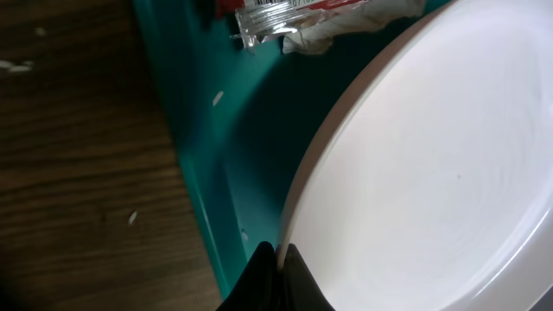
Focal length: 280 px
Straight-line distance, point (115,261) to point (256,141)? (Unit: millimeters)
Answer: About 97 mm apart.
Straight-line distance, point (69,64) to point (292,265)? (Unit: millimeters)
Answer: About 111 mm apart.
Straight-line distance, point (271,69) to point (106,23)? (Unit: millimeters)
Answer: About 65 mm apart.
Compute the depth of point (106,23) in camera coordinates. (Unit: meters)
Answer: About 0.105 m from the camera.
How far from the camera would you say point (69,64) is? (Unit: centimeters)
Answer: It's roughly 10.7 cm from the lens.
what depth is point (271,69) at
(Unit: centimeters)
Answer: Close to 12.3 cm.
